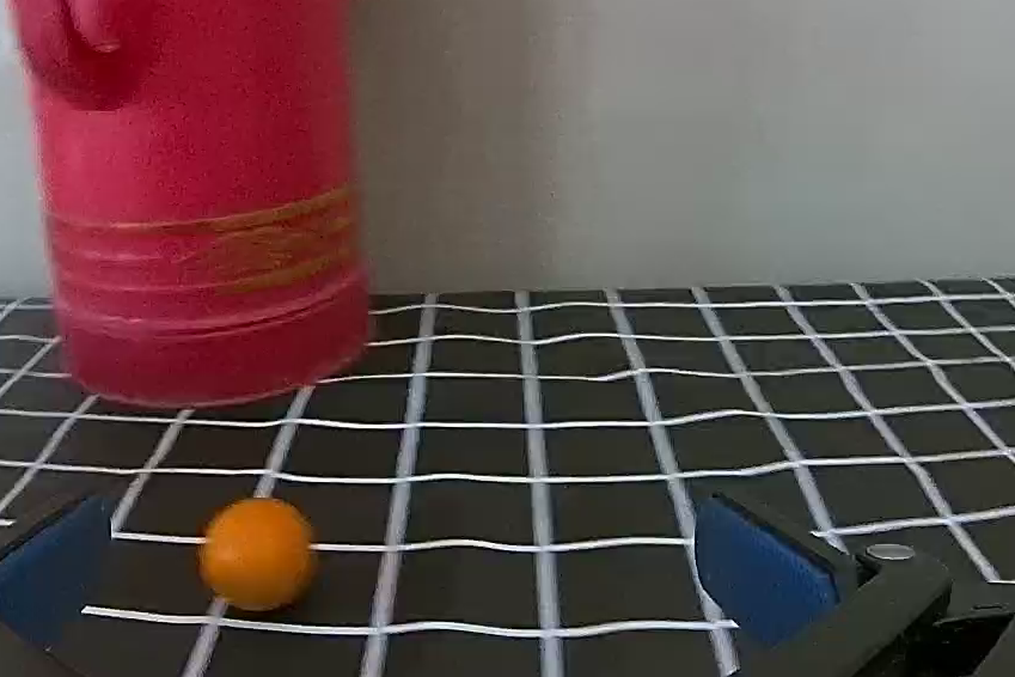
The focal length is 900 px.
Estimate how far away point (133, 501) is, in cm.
29.9
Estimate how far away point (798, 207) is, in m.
0.470
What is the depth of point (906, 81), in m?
0.443
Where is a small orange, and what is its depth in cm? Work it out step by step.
Position in the image: (257, 548)
Edges: (200, 554), (313, 554)
Size in the image = 313 - 200 = 113 px
Real size ≈ 3.1 cm
Distance from the camera = focal length × real size / size in the image = 900 × 3.1 / 113 = 24.7 cm
